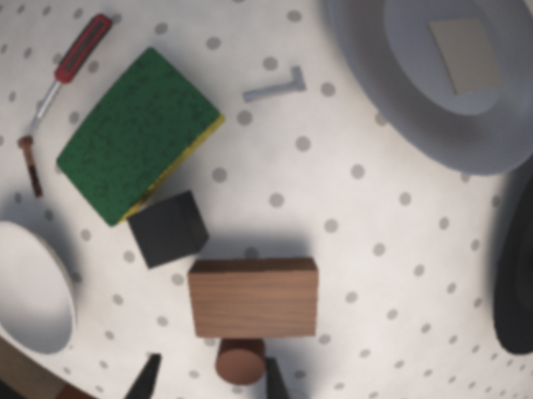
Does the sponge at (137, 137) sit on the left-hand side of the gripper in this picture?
Yes.

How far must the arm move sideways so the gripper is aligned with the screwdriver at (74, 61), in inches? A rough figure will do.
Left: 4 inches.

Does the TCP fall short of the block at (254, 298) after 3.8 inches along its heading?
No.

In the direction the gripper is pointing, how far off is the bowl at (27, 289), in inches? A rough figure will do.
3 inches.

